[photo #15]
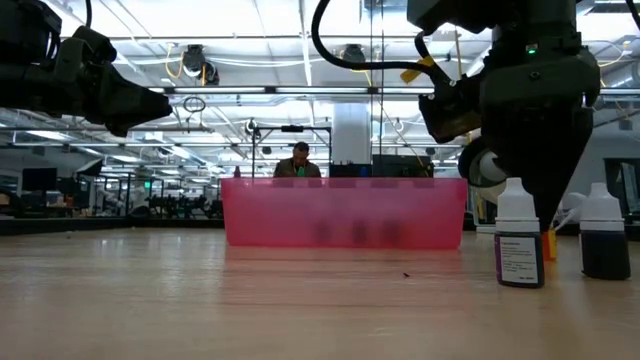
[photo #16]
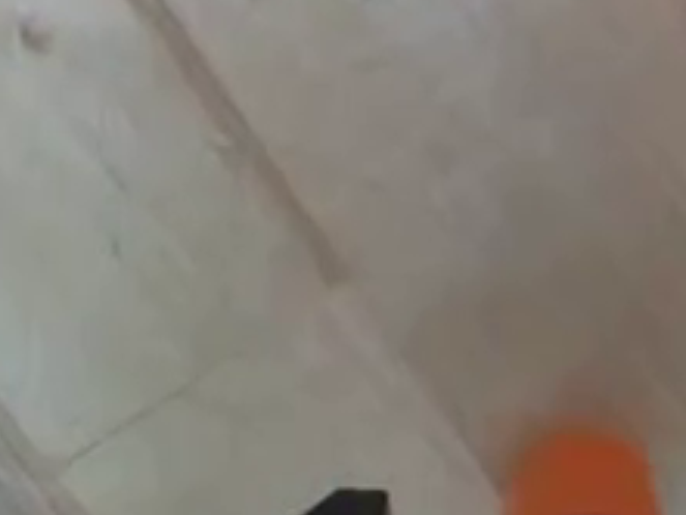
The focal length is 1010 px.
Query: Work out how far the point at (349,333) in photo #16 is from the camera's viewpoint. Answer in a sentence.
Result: From the lens, the point at (349,333) in photo #16 is about 12.0 cm away.
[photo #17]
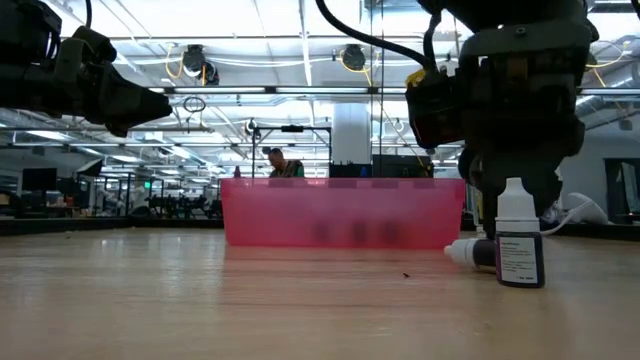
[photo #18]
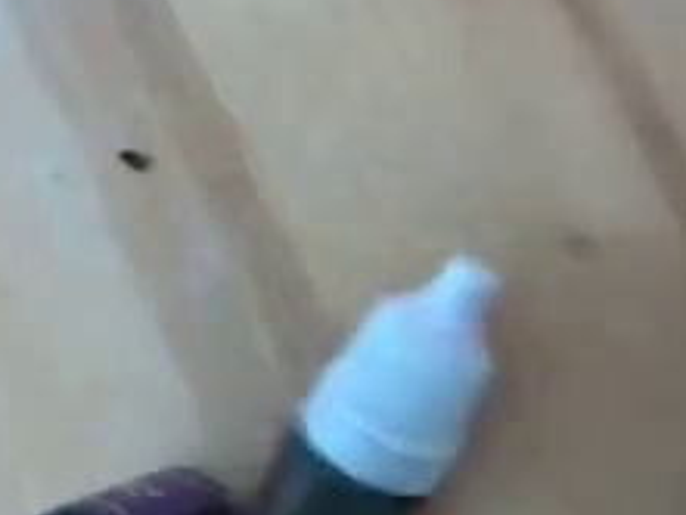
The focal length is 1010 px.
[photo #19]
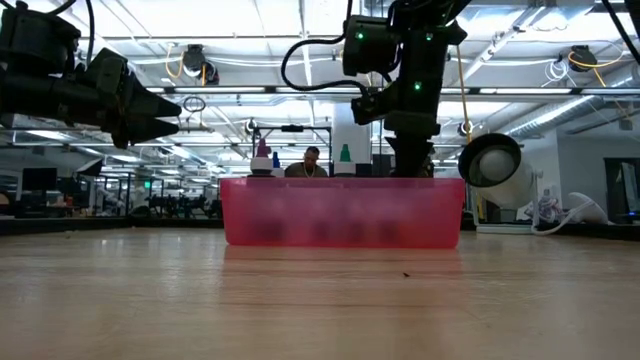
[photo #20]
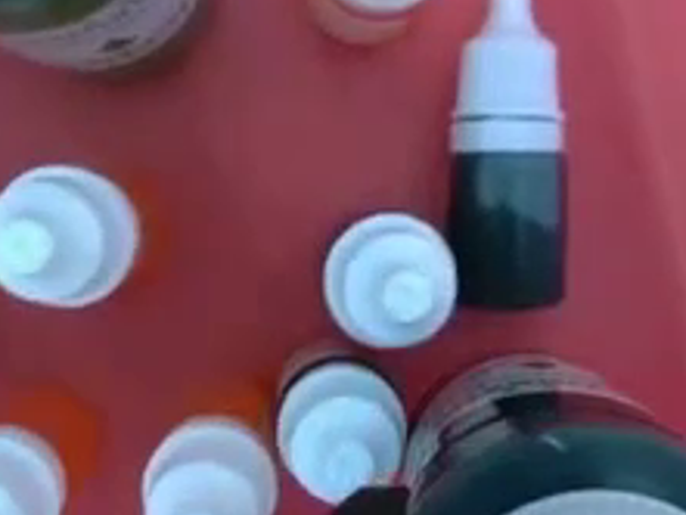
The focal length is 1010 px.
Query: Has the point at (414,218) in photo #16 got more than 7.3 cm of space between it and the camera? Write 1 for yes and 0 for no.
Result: 1
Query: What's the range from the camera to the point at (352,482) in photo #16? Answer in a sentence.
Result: The point at (352,482) in photo #16 is at a depth of 12.3 cm.
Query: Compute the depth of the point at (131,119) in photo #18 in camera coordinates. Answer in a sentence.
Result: From the lens, the point at (131,119) in photo #18 is about 13.8 cm away.
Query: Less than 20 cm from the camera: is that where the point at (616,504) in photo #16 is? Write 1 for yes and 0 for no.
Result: 1
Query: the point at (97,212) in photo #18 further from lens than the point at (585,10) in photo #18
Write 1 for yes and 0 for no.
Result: 1
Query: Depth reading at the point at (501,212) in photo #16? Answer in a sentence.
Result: The distance between the lens and the point at (501,212) in photo #16 is 11.3 cm.
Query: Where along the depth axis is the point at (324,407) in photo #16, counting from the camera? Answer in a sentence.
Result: The point at (324,407) in photo #16 is at a depth of 12.2 cm.
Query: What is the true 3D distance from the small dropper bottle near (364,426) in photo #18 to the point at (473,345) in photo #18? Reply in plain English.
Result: Straight-line distance, the small dropper bottle near (364,426) in photo #18 to the point at (473,345) in photo #18: 1.5 cm.
